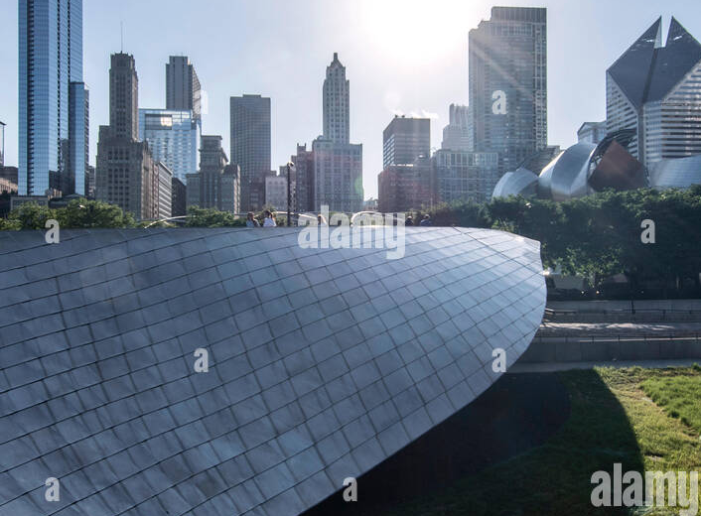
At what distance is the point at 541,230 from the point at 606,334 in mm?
26530

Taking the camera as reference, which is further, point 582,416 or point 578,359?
point 578,359

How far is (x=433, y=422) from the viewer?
433 inches

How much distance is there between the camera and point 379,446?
33.4 feet

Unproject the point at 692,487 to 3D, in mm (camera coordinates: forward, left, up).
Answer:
(11024, -6557, -4424)

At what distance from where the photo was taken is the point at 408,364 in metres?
12.0

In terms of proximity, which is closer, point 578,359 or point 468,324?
point 468,324

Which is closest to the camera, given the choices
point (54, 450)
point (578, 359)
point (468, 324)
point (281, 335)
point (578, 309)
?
point (54, 450)

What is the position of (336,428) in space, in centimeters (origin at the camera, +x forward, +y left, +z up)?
(1010, 25, -299)

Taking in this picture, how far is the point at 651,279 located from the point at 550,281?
39.6 ft

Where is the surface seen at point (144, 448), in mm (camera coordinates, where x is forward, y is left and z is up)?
(8229, 2933, -2723)

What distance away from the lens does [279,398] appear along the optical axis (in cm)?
1012

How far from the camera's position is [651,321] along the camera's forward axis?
116ft

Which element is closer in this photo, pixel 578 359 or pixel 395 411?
pixel 395 411

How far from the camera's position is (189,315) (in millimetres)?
10684

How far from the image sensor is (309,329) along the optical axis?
11.7m

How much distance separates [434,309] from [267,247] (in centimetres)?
429

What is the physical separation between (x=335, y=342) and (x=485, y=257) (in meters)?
8.82

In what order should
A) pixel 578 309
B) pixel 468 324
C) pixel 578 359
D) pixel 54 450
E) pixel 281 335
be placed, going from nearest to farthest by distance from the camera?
pixel 54 450 < pixel 281 335 < pixel 468 324 < pixel 578 359 < pixel 578 309

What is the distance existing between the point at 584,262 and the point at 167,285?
165 ft

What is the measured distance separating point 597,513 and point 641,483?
194cm

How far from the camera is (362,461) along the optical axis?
9.77m

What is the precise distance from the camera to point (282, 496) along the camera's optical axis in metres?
8.67
